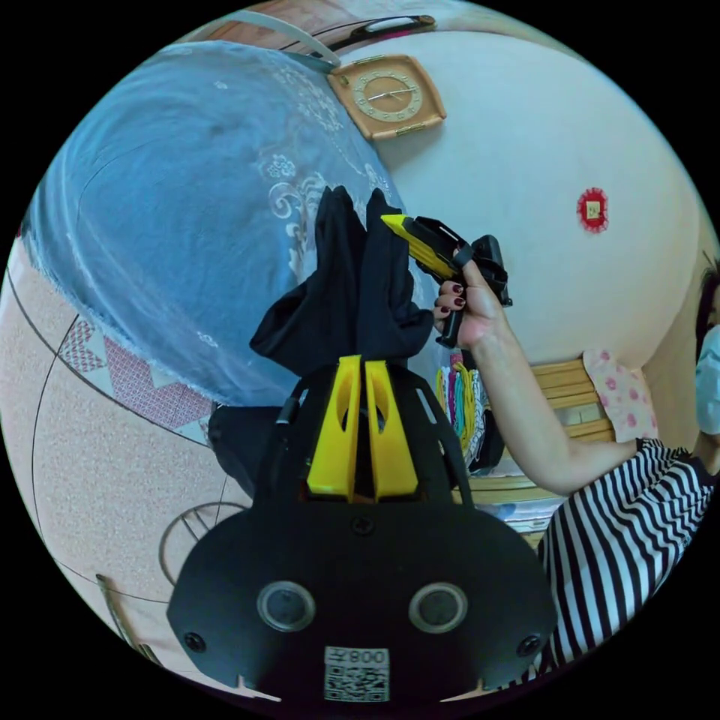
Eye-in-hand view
- For this image, determine the depth of point (231, 502). Answer in millimeters. Number only.
= 760
- From where this photo was taken, how far away is point (516, 271) in millimeters? Number only.
= 1394
- Determine whether point (437, 194) is positioned at a distance of less than 460 mm from the camera. (Y/N)
= N
- From the camera, how far is point (449, 406) in millimeters? Number only.
= 1159
- What's the z-distance of point (309, 239) from the camera in millimeters? Number only.
= 319
- Give me the depth of point (207, 497). Answer in millimeters. Number only.
= 663
- Estimate the distance from the camera to point (474, 214). Answer in millimeters. Number only.
= 1115
